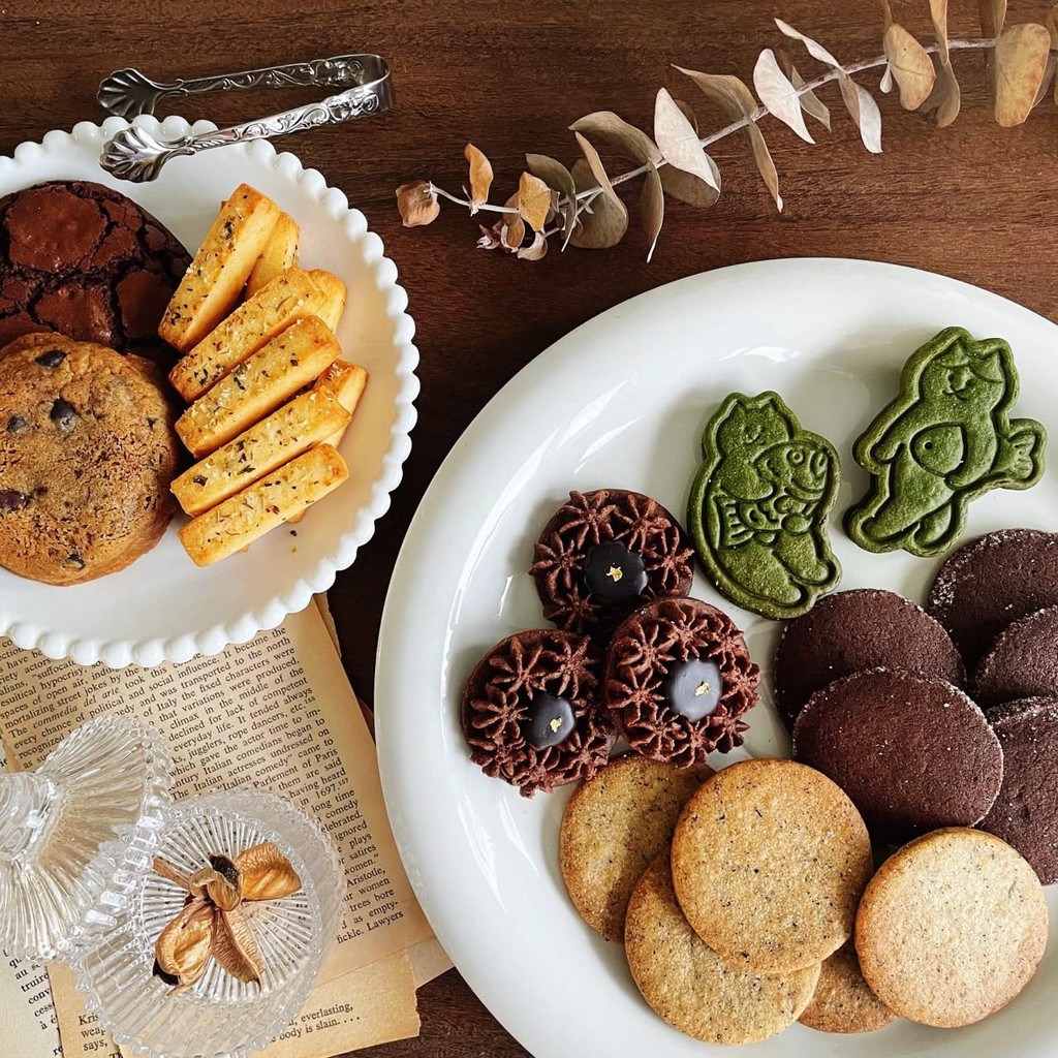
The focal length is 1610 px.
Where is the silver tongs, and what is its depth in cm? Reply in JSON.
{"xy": [147, 95], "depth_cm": 49.5}
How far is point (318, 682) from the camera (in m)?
0.508
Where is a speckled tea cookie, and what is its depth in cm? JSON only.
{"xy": [772, 866], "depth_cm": 47.9}
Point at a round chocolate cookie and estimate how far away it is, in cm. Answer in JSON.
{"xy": [901, 751], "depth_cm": 47.9}
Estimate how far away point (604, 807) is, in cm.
48.6
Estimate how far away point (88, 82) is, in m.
0.500
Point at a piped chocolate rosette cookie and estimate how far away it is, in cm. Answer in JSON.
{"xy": [538, 711], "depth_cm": 46.3}
